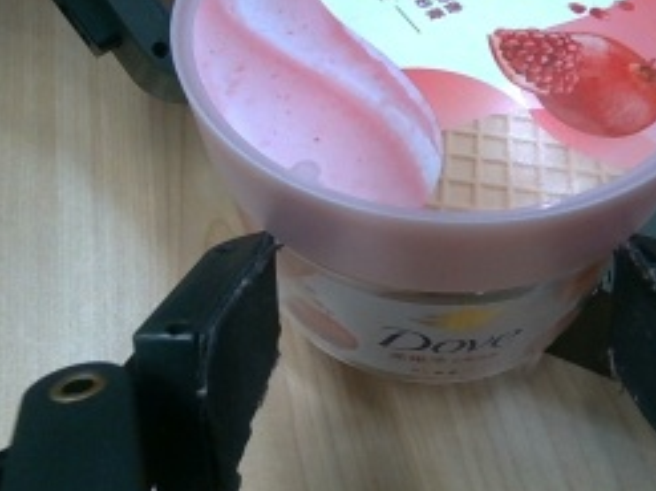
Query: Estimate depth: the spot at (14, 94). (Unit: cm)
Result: 21.2
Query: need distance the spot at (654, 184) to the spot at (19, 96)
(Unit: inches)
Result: 8.2
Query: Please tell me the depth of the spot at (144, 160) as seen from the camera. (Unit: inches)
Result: 7.8
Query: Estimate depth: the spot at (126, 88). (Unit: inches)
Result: 8.4
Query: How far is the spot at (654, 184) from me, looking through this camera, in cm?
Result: 7.3
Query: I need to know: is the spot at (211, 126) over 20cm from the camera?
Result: Nope
